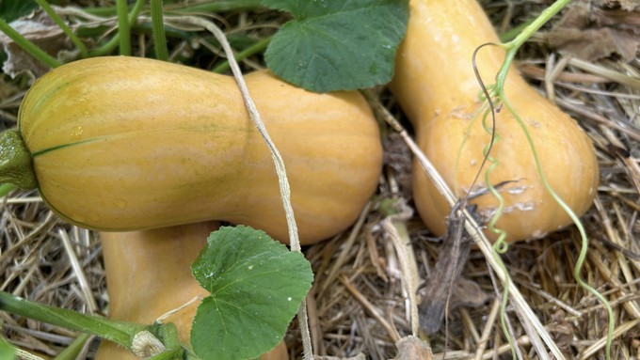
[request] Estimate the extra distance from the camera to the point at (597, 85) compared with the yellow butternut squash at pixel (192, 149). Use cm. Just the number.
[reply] 16.4
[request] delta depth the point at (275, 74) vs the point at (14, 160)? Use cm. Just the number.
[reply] 11.8
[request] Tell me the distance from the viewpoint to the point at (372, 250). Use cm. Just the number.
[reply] 76.5
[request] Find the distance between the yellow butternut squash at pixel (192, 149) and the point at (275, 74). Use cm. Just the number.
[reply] 11.0
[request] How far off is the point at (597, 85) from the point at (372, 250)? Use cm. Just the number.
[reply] 22.2
